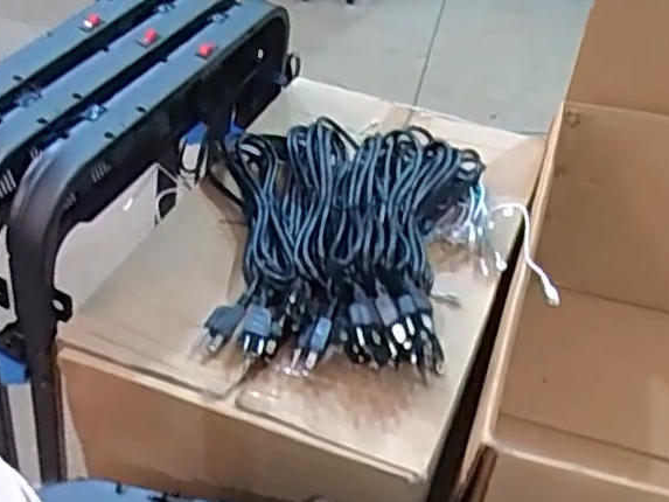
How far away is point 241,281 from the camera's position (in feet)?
2.58

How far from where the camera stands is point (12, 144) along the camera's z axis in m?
0.71

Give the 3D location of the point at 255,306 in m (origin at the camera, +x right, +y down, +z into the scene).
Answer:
(-0.073, 0.051, 0.732)

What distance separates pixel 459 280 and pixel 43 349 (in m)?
0.40

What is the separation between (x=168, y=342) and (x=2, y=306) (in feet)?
0.53

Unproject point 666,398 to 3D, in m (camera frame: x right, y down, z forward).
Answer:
(0.423, 0.188, 1.013)

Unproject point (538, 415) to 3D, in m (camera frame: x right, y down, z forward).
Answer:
(0.246, 0.197, 0.956)

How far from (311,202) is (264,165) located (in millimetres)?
103

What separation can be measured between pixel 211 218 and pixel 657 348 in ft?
2.12

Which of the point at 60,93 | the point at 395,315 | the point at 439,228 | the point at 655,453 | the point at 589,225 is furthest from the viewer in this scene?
the point at 589,225

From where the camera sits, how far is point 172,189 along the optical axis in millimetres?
1103

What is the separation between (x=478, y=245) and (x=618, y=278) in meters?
0.39

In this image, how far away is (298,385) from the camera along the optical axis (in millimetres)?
691

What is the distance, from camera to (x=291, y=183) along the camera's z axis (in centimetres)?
86.1

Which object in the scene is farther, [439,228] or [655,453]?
[655,453]

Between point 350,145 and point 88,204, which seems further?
point 350,145

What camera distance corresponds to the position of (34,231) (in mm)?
680

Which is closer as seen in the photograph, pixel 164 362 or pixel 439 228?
pixel 164 362

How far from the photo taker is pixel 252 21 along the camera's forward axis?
89.5 cm

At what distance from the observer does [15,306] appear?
73.0 cm

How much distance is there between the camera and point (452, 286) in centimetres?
77.3

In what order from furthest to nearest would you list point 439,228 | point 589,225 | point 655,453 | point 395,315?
point 589,225, point 655,453, point 439,228, point 395,315

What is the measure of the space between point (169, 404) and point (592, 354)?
0.60 m
